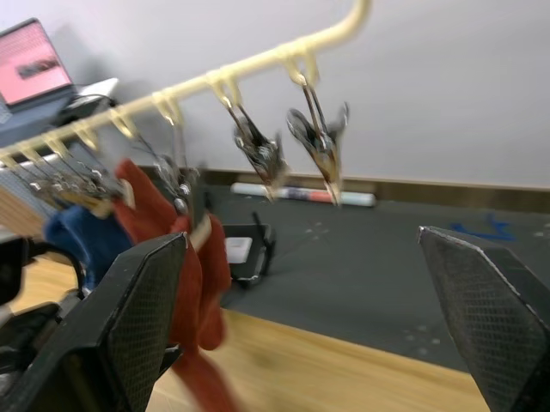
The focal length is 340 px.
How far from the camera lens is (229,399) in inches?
11.02

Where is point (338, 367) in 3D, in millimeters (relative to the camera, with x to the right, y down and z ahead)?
(56, 147, 300)

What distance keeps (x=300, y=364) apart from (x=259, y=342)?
49 mm

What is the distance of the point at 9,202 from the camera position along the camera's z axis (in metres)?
0.46

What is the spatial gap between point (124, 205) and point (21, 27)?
45.78 inches

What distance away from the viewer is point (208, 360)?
268mm

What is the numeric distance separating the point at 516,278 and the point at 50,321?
8.75 inches

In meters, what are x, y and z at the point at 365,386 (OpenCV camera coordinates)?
(0.076, 0.155, 0.283)

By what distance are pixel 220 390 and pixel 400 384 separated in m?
0.15

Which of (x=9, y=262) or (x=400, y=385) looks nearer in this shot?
(x=9, y=262)

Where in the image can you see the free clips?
(318, 142)

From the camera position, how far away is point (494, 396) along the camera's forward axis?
7.0 centimetres

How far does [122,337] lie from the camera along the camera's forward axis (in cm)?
6.2

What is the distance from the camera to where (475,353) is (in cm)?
7.6

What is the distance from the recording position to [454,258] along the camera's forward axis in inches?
3.37

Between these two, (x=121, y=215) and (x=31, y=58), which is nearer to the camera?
(x=121, y=215)

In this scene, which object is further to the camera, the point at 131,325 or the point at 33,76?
the point at 33,76

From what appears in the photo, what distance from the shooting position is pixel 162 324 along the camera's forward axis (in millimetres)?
82
